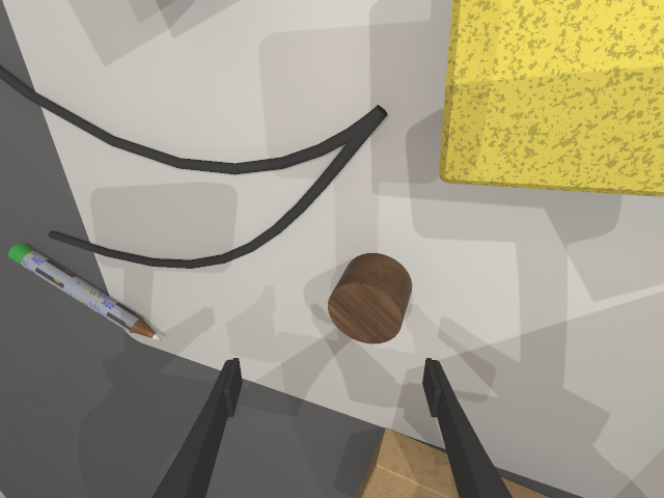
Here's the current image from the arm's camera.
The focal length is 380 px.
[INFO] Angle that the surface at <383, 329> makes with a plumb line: 90°
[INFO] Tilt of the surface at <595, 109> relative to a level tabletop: 0°
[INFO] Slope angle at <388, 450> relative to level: 90°
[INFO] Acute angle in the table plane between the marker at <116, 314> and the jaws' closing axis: 24°
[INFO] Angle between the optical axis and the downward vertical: 37°
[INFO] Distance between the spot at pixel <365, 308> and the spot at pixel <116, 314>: 176 millimeters
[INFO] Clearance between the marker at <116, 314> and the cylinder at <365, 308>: 142 millimeters
